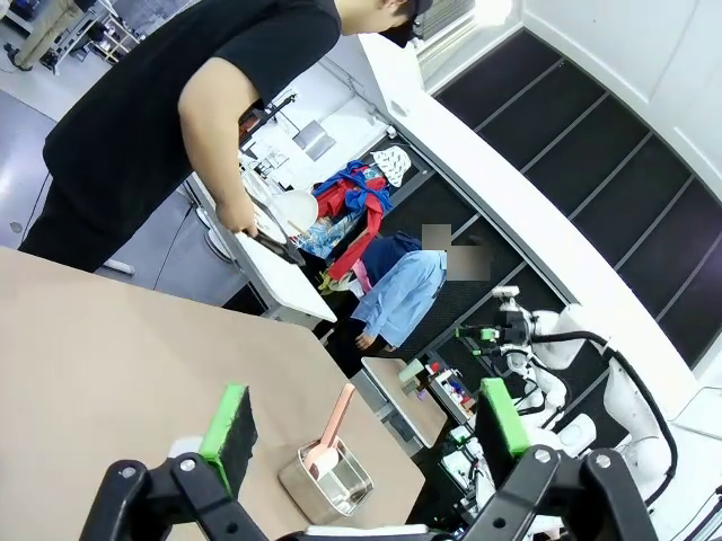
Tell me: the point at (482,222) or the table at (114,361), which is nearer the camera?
the table at (114,361)
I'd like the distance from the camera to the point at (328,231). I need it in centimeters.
249.2 cm
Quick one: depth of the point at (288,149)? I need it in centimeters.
488.9 cm
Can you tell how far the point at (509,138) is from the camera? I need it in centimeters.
422.0 cm
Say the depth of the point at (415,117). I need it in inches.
180.1 in
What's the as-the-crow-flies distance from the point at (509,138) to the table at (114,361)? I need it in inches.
180.4 in
